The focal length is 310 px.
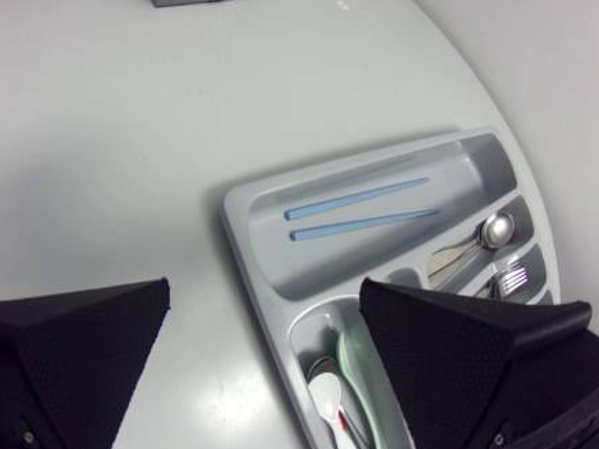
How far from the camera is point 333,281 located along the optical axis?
0.223 meters

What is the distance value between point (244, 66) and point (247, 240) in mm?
180

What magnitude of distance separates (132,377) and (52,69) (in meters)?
0.277

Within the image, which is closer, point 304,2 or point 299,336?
point 299,336

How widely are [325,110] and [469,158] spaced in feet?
0.718

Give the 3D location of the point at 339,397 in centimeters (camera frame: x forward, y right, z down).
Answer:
(21.2, 3.3, 13.3)

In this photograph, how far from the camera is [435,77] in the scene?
1.353ft

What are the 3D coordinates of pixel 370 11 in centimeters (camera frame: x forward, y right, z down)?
(40.5, 12.3, -33.6)

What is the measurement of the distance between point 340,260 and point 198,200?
121 millimetres

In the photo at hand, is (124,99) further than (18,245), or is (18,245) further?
(124,99)

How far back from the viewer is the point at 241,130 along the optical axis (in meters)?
0.248

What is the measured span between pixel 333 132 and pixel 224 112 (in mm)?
105

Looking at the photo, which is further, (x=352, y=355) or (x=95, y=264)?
(x=352, y=355)

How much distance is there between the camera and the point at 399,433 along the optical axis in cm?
20.0

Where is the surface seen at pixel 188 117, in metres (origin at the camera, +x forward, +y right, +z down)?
(0.231, -0.089, -0.087)

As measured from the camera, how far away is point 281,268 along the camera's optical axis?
0.228m

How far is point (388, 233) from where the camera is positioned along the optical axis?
27.9 cm

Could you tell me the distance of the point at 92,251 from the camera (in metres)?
0.177

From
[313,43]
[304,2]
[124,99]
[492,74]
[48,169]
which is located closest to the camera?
[48,169]

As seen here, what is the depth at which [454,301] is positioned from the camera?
0.214 feet

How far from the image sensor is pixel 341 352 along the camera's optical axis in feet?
0.713

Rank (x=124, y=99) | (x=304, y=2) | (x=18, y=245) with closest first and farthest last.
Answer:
(x=18, y=245)
(x=124, y=99)
(x=304, y=2)

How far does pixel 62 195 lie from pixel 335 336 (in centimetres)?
22.9
